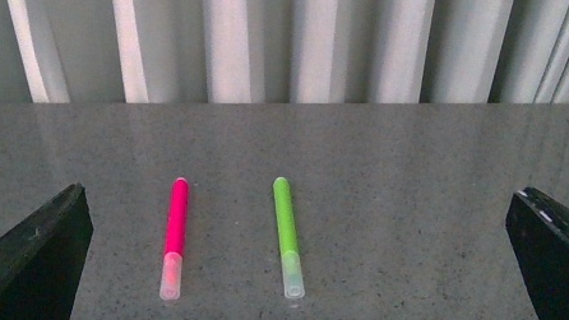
How far is it from the fingertips to the pink pen @ (175,232)? Give it in cm.
Answer:
36.9
